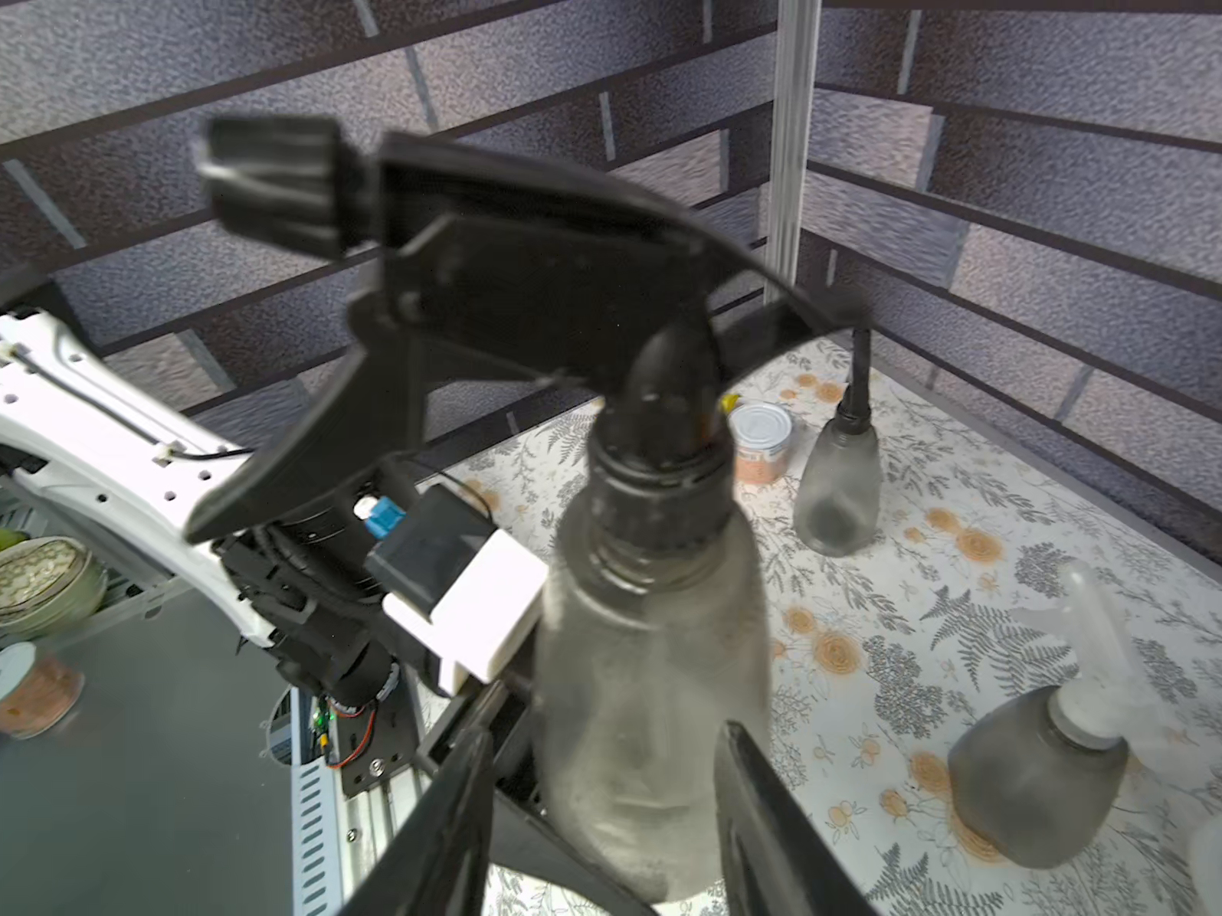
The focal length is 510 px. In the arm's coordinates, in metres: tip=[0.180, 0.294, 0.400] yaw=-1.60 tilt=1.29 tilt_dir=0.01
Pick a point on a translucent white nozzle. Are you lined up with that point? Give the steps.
Translucent white nozzle: pixel (1089, 633)
Where the gripper would land if lowered vertically: below the image
Error right in the image ≈ 0.236 m
Error up in the image ≈ 0.110 m
Image right, in the arm's axes = (cos(yaw), sin(yaw)) = (cos(-1.60), sin(-1.60)) = (-0.029, -1.000)
Image up, in the arm's axes = (-sin(yaw), cos(yaw)) = (1.000, -0.029)
Move = error right * image right + error up * image up = 0.236 * (-0.029, -1.000) + 0.110 * (1.000, -0.029) = (0.103, -0.239) m
Target = tip + move = (0.180, 0.294) + (0.103, -0.239) = (0.283, 0.055) m
Distance to move = sqrt(0.103^2 + (-0.239)^2) = 0.260 m
Lined up (within 0.02 m)? 0.260 >= 0.02, so no
